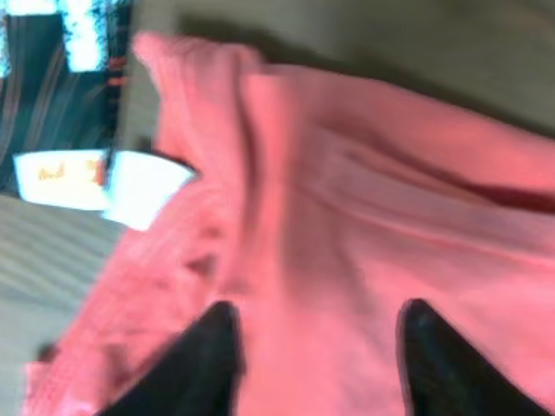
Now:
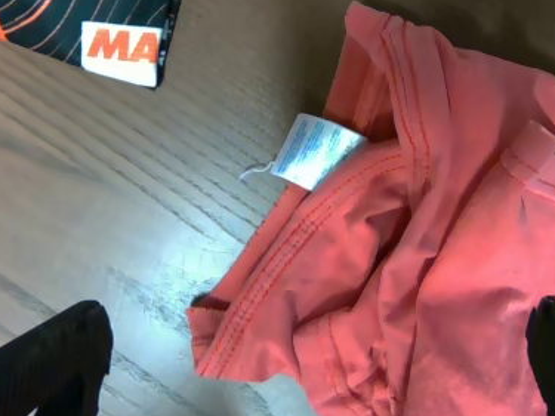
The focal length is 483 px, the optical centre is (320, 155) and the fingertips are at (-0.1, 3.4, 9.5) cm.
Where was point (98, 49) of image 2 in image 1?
[40, 180]
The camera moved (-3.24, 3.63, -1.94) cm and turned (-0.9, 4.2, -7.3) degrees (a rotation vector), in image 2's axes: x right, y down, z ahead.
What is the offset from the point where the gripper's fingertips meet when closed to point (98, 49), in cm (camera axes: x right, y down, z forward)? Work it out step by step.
Match in image 1: (40, 180)
Lens distortion: small
Corrected for the turn = (40, 180) rotated by (0.9, -4.2, 7.3) degrees = (-10, 134)
Shift in x = -10 - 98 = -108 px
Pixels from centre = -10 - 320 = -330 px
Depth = (focal length · move right - pixels from centre · move ahead) / shift = (483 · (-3.24) - (-330) · (-1.94)) / (-108) = (-1564.92 - 640.2) / (-108) = -2205.12 / (-108) = 20.4 cm
Right of the camera = (x - centre x) · depth / focal length = (98 - 320) · 20.4 / 483 = -9.4 cm
Down from the camera = (y - centre y) · depth / focal length = (49 - 155) · 20.4 / 483 = -4.5 cm
From the fingertips = (right, down, depth) - fingertips = (-9.4, -4.5, 20.4) - (-0.1, 3.4, 9.5) = (-9.3, -7.9, 10.9) cm
Between the fingers? no
